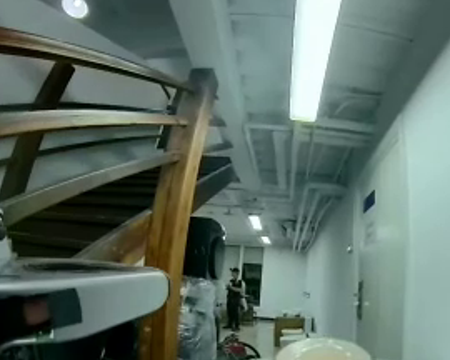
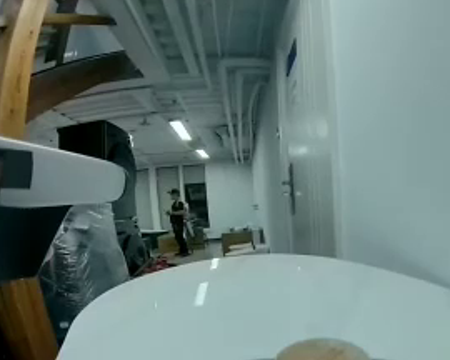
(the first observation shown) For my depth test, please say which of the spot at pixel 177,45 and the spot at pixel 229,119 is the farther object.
the spot at pixel 177,45
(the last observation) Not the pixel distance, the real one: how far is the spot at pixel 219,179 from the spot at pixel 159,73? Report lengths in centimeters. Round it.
about 201 centimeters
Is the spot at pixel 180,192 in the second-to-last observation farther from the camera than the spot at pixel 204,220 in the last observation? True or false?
false
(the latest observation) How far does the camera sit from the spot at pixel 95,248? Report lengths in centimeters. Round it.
about 123 centimeters
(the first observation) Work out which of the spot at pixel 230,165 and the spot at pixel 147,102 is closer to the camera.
the spot at pixel 230,165
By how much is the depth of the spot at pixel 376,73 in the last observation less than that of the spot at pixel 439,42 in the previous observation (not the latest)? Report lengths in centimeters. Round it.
28 centimeters
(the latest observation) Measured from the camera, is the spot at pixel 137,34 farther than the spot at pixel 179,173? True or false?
false
